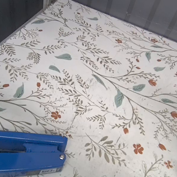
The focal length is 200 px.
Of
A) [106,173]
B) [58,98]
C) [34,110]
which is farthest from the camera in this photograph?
[58,98]

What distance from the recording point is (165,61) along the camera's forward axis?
452 millimetres

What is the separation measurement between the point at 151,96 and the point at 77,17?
0.256 m

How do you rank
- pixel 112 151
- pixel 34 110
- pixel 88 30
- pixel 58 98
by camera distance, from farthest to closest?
pixel 88 30
pixel 58 98
pixel 34 110
pixel 112 151

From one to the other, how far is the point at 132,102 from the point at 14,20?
13.20 inches

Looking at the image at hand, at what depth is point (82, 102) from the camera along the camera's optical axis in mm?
322

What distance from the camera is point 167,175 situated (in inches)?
10.40

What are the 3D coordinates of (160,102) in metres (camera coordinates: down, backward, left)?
(0.025, -0.362, -0.127)

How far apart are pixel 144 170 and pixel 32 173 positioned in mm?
147

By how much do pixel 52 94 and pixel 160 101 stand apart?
7.45 inches

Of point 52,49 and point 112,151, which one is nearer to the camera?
point 112,151

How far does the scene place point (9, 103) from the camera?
0.292 metres

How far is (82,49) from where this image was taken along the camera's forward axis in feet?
1.386

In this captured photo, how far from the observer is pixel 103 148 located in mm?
273

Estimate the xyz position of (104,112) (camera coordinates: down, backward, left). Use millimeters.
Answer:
(37, -319, -25)

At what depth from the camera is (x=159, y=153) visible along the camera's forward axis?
0.286m

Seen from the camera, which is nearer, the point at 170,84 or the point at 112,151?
the point at 112,151

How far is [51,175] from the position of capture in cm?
23.1

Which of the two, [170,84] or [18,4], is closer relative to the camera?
[170,84]

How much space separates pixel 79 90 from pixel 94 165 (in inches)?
5.05

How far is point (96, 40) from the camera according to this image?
1.487 feet

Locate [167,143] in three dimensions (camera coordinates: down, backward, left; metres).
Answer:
(0.079, -0.302, -0.119)

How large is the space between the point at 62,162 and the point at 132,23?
0.464m
